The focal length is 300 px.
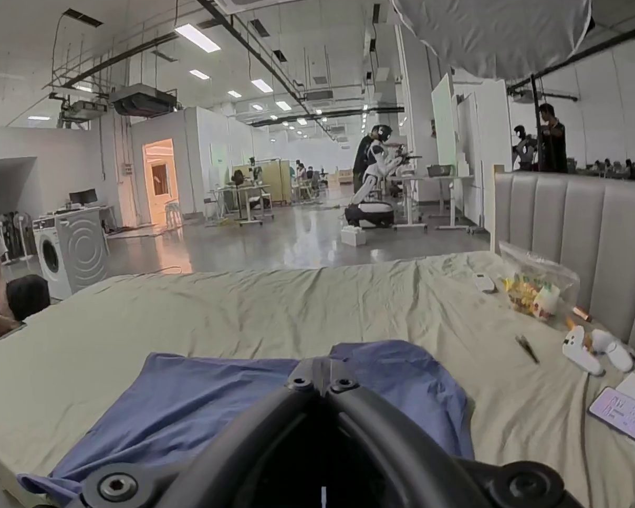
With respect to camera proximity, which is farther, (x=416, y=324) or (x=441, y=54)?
(x=441, y=54)

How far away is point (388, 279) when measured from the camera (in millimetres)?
1040

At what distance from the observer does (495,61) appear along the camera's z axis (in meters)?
0.954

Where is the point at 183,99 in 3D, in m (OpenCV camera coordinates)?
(-3.644, -4.124, 6.804)

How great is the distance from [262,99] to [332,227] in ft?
15.636

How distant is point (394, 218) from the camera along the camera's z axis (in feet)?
14.857

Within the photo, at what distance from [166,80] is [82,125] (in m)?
2.566

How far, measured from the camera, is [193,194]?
22.561 feet

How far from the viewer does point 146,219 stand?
6.884m

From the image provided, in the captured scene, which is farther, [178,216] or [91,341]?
[178,216]

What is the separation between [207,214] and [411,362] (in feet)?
22.745

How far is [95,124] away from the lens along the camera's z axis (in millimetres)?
5892

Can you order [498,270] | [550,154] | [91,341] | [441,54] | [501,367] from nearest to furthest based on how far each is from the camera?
[501,367]
[91,341]
[498,270]
[441,54]
[550,154]

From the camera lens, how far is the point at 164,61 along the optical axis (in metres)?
6.128

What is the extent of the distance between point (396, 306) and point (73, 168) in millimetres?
8035

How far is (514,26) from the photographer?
2.496 ft

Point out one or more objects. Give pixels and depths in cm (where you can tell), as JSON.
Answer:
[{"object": "shirt", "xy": [199, 412], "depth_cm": 47.4}, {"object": "charging phone", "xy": [632, 415]}, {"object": "snack bag", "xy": [532, 286], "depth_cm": 59.8}]

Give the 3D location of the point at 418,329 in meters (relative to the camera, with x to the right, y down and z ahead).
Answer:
(0.250, 0.189, 0.698)
